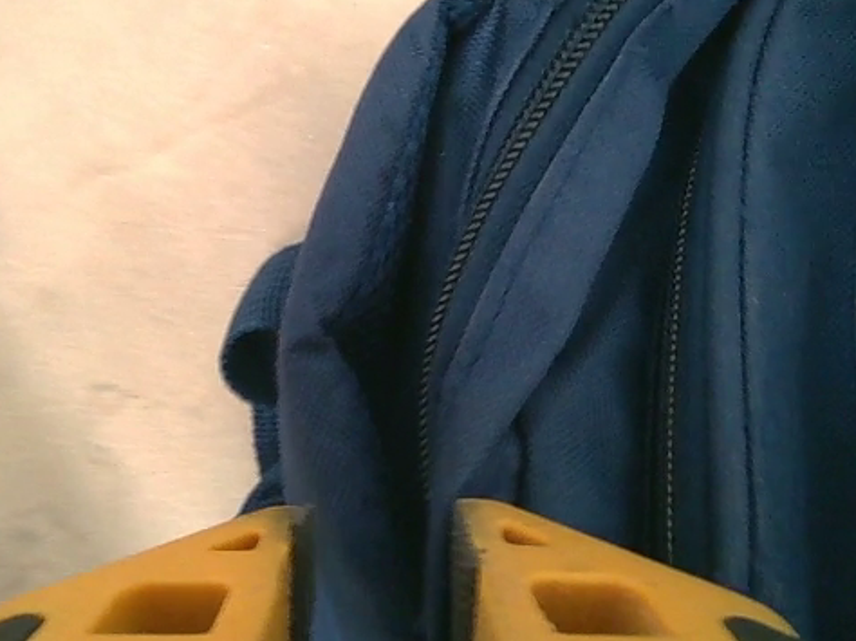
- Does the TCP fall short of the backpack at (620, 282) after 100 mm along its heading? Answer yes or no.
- No
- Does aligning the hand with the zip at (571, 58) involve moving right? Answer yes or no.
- Yes
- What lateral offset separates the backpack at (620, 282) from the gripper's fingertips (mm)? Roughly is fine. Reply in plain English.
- My estimate is 46 mm to the right.
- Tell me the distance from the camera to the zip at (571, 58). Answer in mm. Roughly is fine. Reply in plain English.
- I'd say 118 mm.
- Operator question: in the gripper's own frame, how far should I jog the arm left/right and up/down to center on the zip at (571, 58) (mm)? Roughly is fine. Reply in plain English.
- The gripper should go 30 mm to the right and 55 mm up.
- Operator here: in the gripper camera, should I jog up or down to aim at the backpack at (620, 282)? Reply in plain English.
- Move up in the image.
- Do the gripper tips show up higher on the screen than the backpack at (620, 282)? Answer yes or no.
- No.
